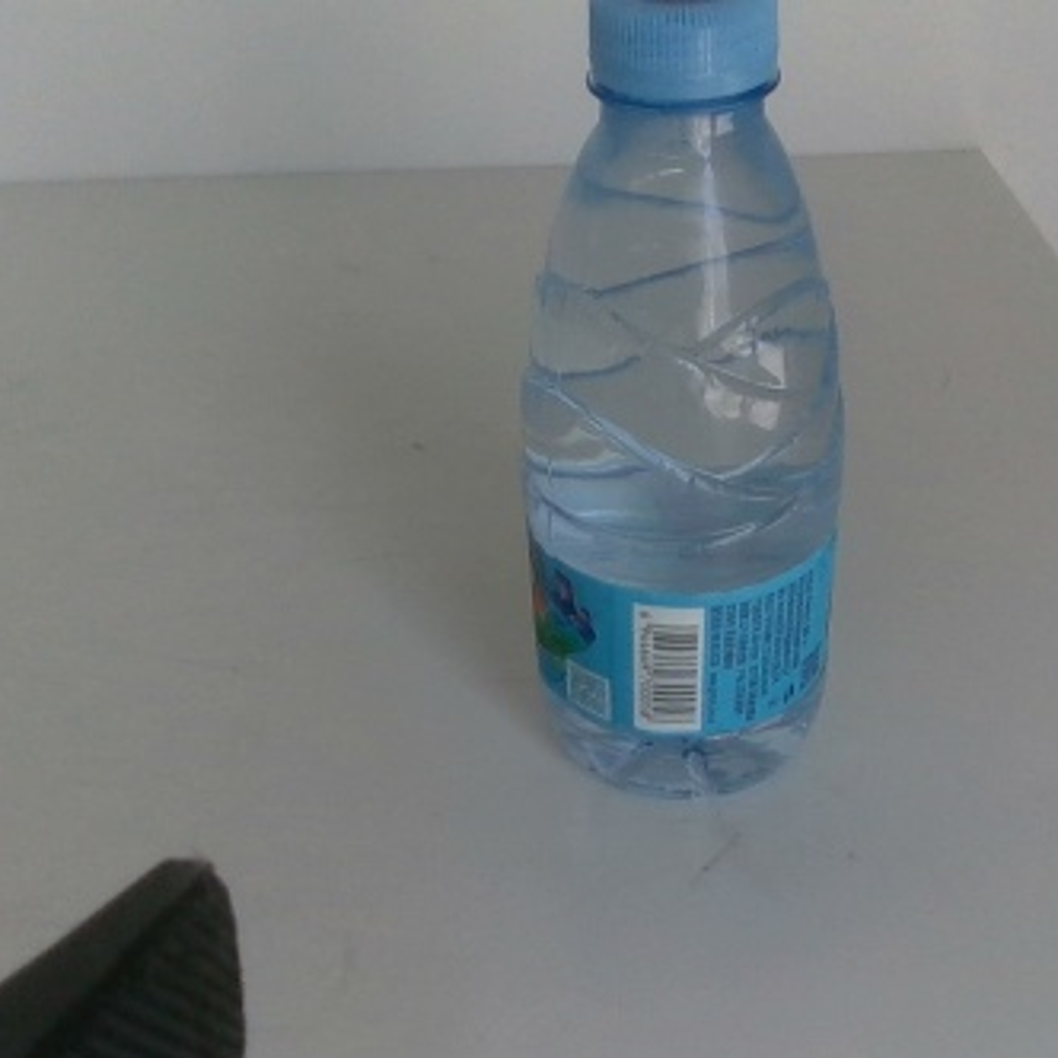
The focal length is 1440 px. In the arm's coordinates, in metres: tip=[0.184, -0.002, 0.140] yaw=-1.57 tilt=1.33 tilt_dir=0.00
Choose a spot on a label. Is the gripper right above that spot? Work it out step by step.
Label: at (670, 664)
Where the gripper would land: below the image
Gap right in the image ≈ 0.006 m
Gap up in the image ≈ 0.147 m
Image right, in the arm's axes = (cos(yaw), sin(yaw)) = (cos(-1.57), sin(-1.57)) = (0.001, -1.000)
Image up, in the arm's axes = (-sin(yaw), cos(yaw)) = (1.000, 0.001)
Move = gap right × image right + gap up × image up = 0.006 × (0.001, -1.000) + 0.147 × (1.000, 0.001) = (0.147, -0.006) m
New position = tip + move = (0.184, -0.002) + (0.147, -0.006) = (0.331, -0.008) m
Length of the move = √(0.147² + (-0.006)²) = 0.147 m
Lined up (within 0.02 m)? 0.147 ≥ 0.02, so no
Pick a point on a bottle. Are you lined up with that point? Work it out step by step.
Bottle: at (683, 396)
Where the gripper would land: below the image
Gap right in the image ≈ 0.007 m
Gap up in the image ≈ 0.151 m
Image right, in the arm's axes = (cos(yaw), sin(yaw)) = (cos(-1.57), sin(-1.57)) = (0.001, -1.000)
Image up, in the arm's axes = (-sin(yaw), cos(yaw)) = (1.000, 0.001)
Move = gap right × image right + gap up × image up = 0.007 × (0.001, -1.000) + 0.151 × (1.000, 0.001) = (0.151, -0.007) m
New position = tip + move = (0.184, -0.002) + (0.151, -0.007) = (0.335, -0.009) m
Length of the move = √(0.151² + (-0.007)²) = 0.151 m
Lined up (within 0.02 m)? 0.151 ≥ 0.02, so no
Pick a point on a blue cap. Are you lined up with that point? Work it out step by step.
Blue cap: at (670, 52)
Where the gripper would land: below the image
Gap right in the image ≈ 0.004 m
Gap up in the image ≈ 0.157 m
Image right, in the arm's axes = (cos(yaw), sin(yaw)) = (cos(-1.57), sin(-1.57)) = (0.001, -1.000)
Image up, in the arm's axes = (-sin(yaw), cos(yaw)) = (1.000, 0.001)
Move = gap right × image right + gap up × image up = 0.004 × (0.001, -1.000) + 0.157 × (1.000, 0.001) = (0.157, -0.004) m
New position = tip + move = (0.184, -0.002) + (0.157, -0.004) = (0.341, -0.006) m
Length of the move = √(0.157² + (-0.004)²) = 0.157 m
Lined up (within 0.02 m)? 0.157 ≥ 0.02, so no
